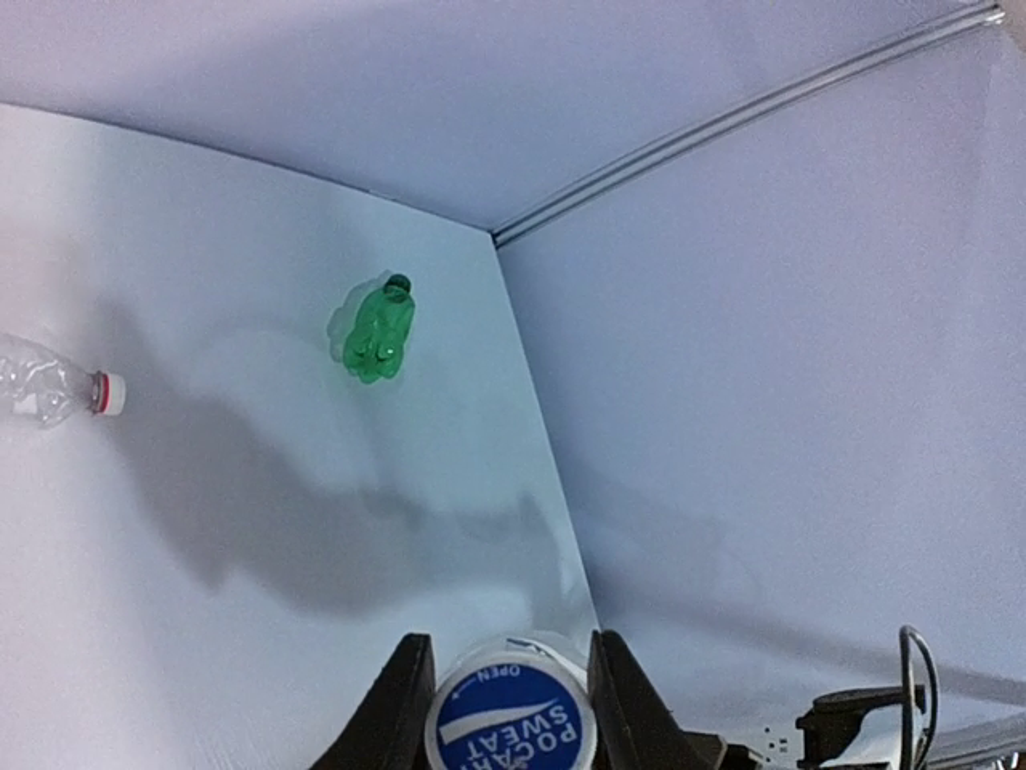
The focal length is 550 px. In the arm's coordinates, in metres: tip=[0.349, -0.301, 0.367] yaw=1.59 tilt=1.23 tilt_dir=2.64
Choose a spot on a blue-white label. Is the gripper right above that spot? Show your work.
Blue-white label: at (510, 717)
Where the gripper would land: (510, 659)
Error right in the picture ≈ -0.008 m
Error up in the picture ≈ -0.010 m
Picture right, in the arm's axes = (cos(yaw), sin(yaw)) = (cos(1.59), sin(1.59)) = (-0.019, 1.000)
Picture up, in the arm's axes = (-sin(yaw), cos(yaw)) = (-1.000, -0.019)
Move = error right × picture right + error up × picture up = -0.008 × (-0.019, 1.000) + (-0.010) × (-1.000, -0.019) = (0.010, -0.008) m
Target = tip + move = (0.349, -0.301) + (0.010, -0.008) = (0.359, -0.309) m
Distance to move = √(0.010² + (-0.008)²) = 0.013 m
Lined up (within 0.02 m)? 0.013 < 0.02, so yes
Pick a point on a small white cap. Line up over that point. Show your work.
Small white cap: at (113, 408)
Where the gripper would land: (510, 659)
Error right in the picture ≈ -0.013 m
Error up in the picture ≈ 0.142 m
Picture right, in the arm's axes = (cos(yaw), sin(yaw)) = (cos(1.59), sin(1.59)) = (-0.019, 1.000)
Picture up, in the arm's axes = (-sin(yaw), cos(yaw)) = (-1.000, -0.019)
Move = error right × picture right + error up × picture up = -0.013 × (-0.019, 1.000) + 0.142 × (-1.000, -0.019) = (-0.142, -0.016) m
Target = tip + move = (0.349, -0.301) + (-0.142, -0.016) = (0.207, -0.317) m
Distance to move = √((-0.142)² + (-0.016)²) = 0.143 m
Already lined up (within 0.02 m)? 0.143 ≥ 0.02, so no
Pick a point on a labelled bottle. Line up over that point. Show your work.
Labelled bottle: at (44, 389)
Where the gripper would land: (510, 659)
Error right in the picture ≈ -0.068 m
Error up in the picture ≈ 0.135 m
Picture right, in the arm's axes = (cos(yaw), sin(yaw)) = (cos(1.59), sin(1.59)) = (-0.019, 1.000)
Picture up, in the arm's axes = (-sin(yaw), cos(yaw)) = (-1.000, -0.019)
Move = error right × picture right + error up × picture up = -0.068 × (-0.019, 1.000) + 0.135 × (-1.000, -0.019) = (-0.134, -0.071) m
Target = tip + move = (0.349, -0.301) + (-0.134, -0.071) = (0.215, -0.372) m
Distance to move = √((-0.134)² + (-0.071)²) = 0.152 m
Already lined up (within 0.02 m)? 0.152 ≥ 0.02, so no
